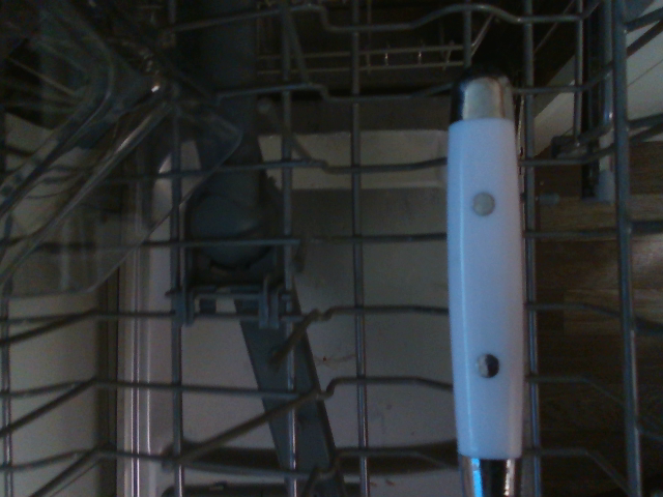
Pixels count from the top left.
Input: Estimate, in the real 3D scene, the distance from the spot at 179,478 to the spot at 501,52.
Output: The distance is about 495 mm.
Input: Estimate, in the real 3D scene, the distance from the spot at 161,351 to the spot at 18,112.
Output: The distance is about 469 mm.
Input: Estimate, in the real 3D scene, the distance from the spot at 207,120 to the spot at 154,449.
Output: The distance is about 483 mm.
